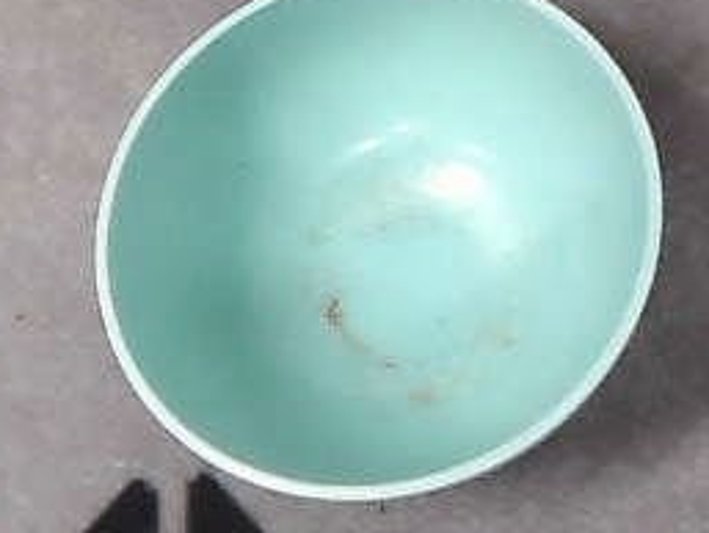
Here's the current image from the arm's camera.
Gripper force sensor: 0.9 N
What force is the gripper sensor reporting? The gripper force sensor reads 0.9 N.
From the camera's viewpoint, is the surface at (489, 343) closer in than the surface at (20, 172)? yep
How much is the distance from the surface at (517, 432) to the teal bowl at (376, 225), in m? The distance separating the surface at (517, 432) and the teal bowl at (376, 225) is roughly 0.076 m.
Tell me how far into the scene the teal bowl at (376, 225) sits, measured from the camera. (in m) From the viewpoint of this photo, the teal bowl at (376, 225) is 0.321 m away.
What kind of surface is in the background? A plain greyish surface
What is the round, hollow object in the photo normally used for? Holding or serving food
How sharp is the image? The image is somewhat soft and lacks fine detail.
